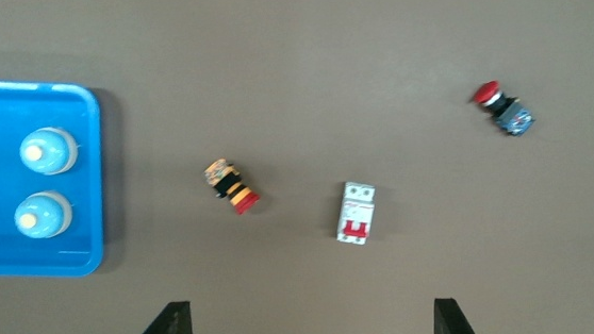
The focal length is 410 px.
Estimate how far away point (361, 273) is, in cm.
59.8
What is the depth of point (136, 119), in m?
0.57
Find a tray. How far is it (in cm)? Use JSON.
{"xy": [29, 106], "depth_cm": 56.6}
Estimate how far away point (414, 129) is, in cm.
57.7
